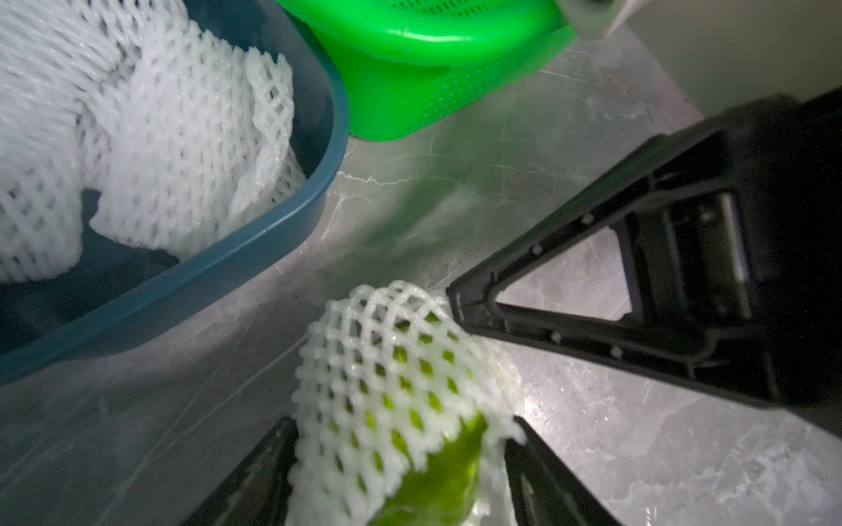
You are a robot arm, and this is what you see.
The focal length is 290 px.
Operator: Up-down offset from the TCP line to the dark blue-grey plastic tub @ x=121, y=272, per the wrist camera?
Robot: Up: 0.9 in.
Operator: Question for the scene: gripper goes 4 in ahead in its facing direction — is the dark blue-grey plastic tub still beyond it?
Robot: Nope.
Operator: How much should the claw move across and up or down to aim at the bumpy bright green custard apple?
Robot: Left: 0.0 in, up: 0.8 in.
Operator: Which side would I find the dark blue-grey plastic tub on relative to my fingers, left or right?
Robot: Left.
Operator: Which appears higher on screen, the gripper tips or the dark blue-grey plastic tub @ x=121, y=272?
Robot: The dark blue-grey plastic tub @ x=121, y=272.
